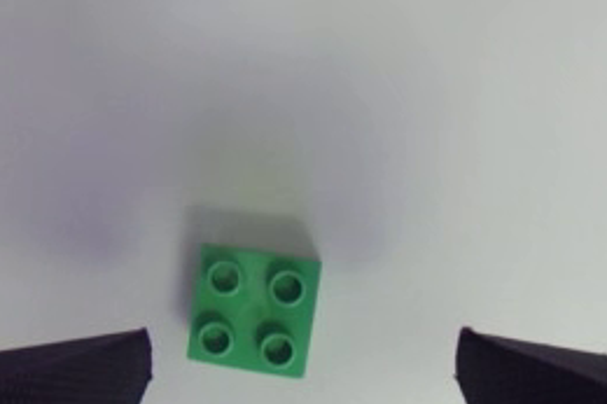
The green brick at (x=255, y=288) measures 3.1 centimetres across.
